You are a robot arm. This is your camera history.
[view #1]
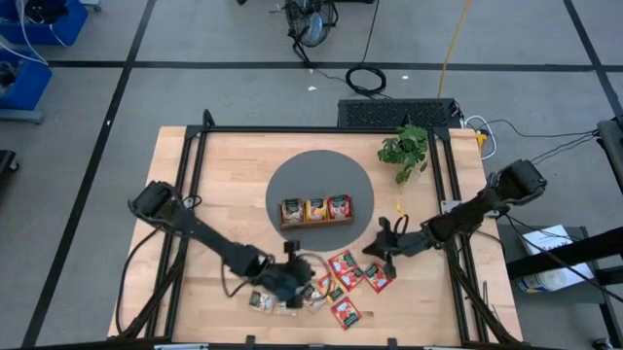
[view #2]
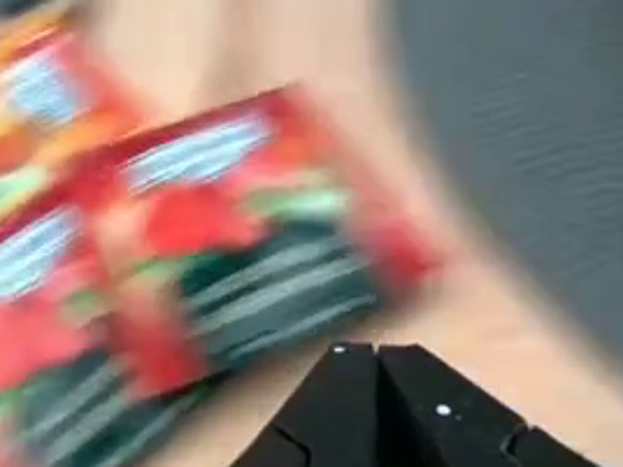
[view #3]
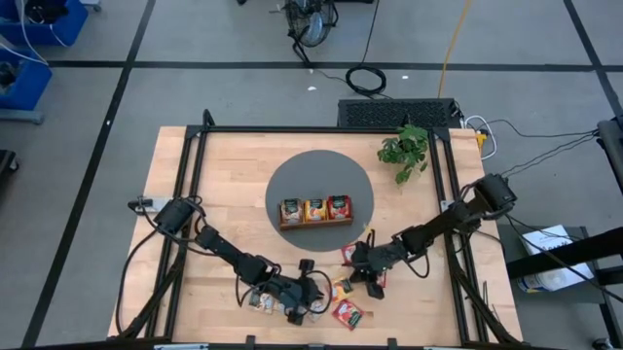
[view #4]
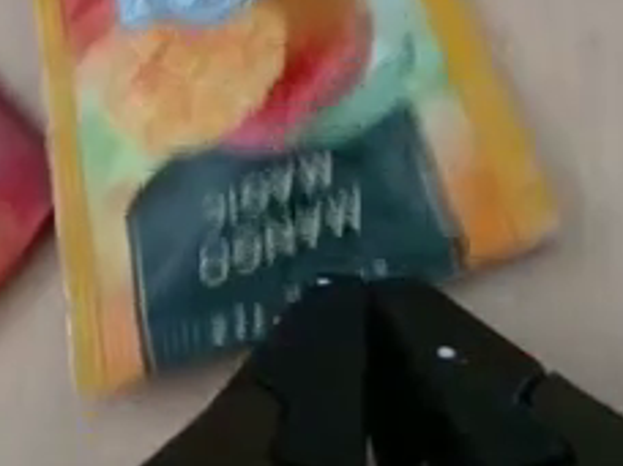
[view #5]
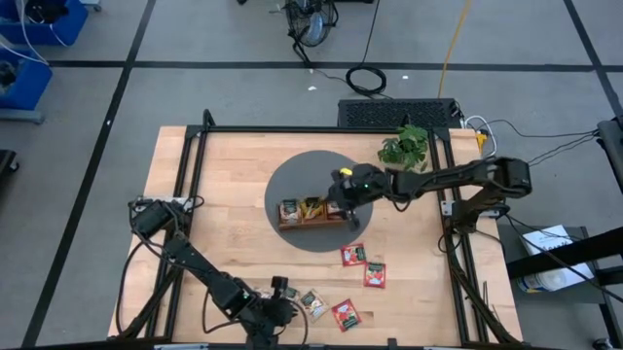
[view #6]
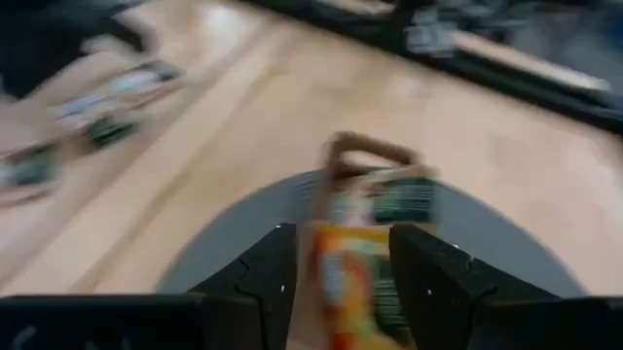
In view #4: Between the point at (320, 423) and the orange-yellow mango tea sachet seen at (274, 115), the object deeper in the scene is the orange-yellow mango tea sachet seen at (274, 115).
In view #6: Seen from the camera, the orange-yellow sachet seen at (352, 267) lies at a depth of 20 cm.
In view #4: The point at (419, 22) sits 12 cm from the camera.
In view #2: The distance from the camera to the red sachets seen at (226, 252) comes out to 17 cm.
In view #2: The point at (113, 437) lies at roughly 14 cm from the camera.
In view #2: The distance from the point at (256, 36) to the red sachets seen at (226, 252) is 8 cm.
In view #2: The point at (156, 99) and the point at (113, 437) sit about 10 cm from each other.
